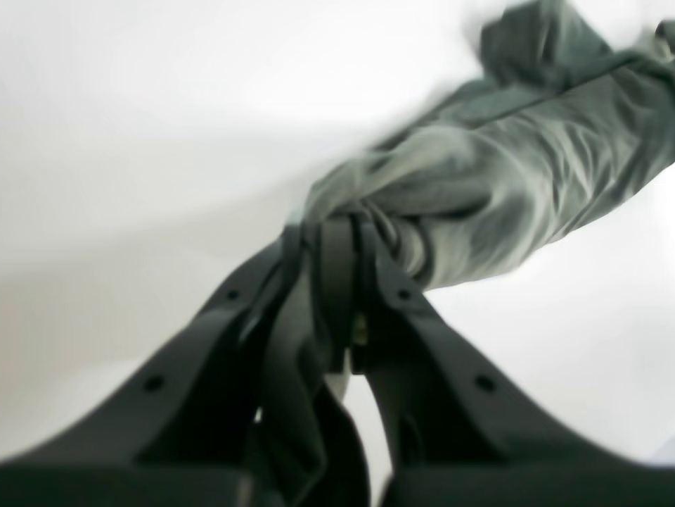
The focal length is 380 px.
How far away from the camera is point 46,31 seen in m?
0.21

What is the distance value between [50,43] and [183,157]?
9.5cm

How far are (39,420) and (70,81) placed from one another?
17.9cm

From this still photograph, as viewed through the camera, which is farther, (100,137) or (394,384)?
(100,137)

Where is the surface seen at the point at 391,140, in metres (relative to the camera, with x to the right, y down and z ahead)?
(0.038, -0.079, 0.271)

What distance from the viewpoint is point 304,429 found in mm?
85

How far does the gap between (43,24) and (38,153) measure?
7.8 cm

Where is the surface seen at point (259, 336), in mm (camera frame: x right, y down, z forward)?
(-17, 18, 84)

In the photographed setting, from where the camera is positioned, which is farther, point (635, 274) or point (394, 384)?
point (635, 274)

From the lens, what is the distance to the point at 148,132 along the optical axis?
0.22 meters

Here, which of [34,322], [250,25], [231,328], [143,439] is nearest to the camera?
[143,439]

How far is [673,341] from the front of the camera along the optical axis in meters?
0.33

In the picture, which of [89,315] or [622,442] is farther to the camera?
[622,442]

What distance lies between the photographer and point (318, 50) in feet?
0.87

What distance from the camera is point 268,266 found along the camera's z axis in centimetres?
9.9

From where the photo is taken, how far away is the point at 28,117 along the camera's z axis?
19.7cm

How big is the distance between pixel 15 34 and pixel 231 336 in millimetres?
244

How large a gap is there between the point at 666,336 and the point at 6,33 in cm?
51.0

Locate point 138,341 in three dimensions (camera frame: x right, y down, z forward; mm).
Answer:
(-104, 46, 195)

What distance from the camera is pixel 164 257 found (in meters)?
0.21

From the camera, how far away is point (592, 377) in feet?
0.96

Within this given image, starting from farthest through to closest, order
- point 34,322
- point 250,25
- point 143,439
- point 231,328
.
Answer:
point 250,25
point 34,322
point 231,328
point 143,439

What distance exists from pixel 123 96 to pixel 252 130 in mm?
75
